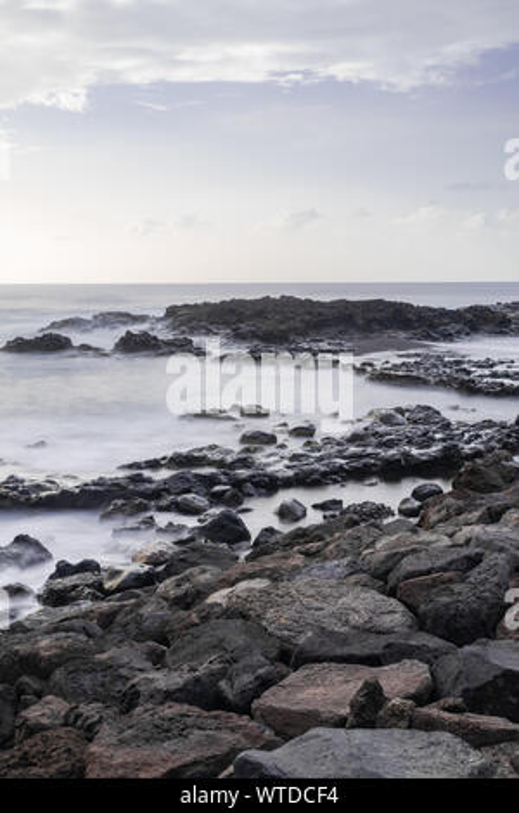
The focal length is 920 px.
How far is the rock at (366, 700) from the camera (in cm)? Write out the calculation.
Edges: (376, 678), (352, 728)
Actual size ≈ 23.2 cm
Size in the image = √((376 - 352)² + (728 - 678)²) = 55 px
Depth = focal length × actual size / size in the image = 920 × 23.2 / 55 = 388.1 cm
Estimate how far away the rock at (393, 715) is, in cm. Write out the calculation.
Edges: (378, 713), (413, 712)
Actual size ≈ 14.6 cm
Size in the image = √((413 - 378)² + (713 - 712)²) = 35 px
Depth = focal length × actual size / size in the image = 920 × 14.6 / 35 = 383.8 cm
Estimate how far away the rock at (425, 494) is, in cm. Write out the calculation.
Edges: (412, 498), (440, 485)
Actual size ≈ 36.3 cm
Size in the image = √((440 - 412)² + (498 - 485)²) = 31 px
Depth = focal length × actual size / size in the image = 920 × 36.3 / 31 = 1077.3 cm
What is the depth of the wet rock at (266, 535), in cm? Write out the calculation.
Edges: (251, 544), (281, 533)
Actual size ≈ 31.8 cm
Size in the image = √((281 - 251)² + (544 - 533)²) = 32 px
Depth = focal length × actual size / size in the image = 920 × 31.8 / 32 = 914.2 cm
